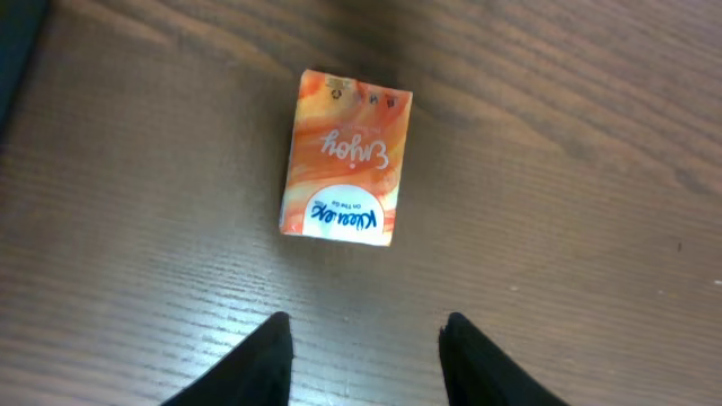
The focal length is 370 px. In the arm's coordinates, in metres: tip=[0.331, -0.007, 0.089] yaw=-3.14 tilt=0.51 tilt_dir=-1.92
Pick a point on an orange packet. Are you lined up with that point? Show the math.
Orange packet: pixel (352, 113)
Where the gripper would land: (324, 271)
Error right in the image ~ 0.009 m
Error up in the image ~ 0.076 m
Image right, in the arm's axes = (cos(yaw), sin(yaw)) = (cos(-3.14), sin(-3.14)) = (-1.000, -0.002)
Image up, in the arm's axes = (-sin(yaw), cos(yaw)) = (0.002, -1.000)
Move = error right * image right + error up * image up = 0.009 * (-1.000, -0.002) + 0.076 * (0.002, -1.000) = (-0.009, -0.076) m
New position = tip + move = (0.331, -0.007) + (-0.009, -0.076) = (0.322, -0.083) m
Distance to move = sqrt((-0.009)**2 + (-0.076)**2) = 0.077 m
Lined up (within 0.02 m)? 0.077 >= 0.02, so no
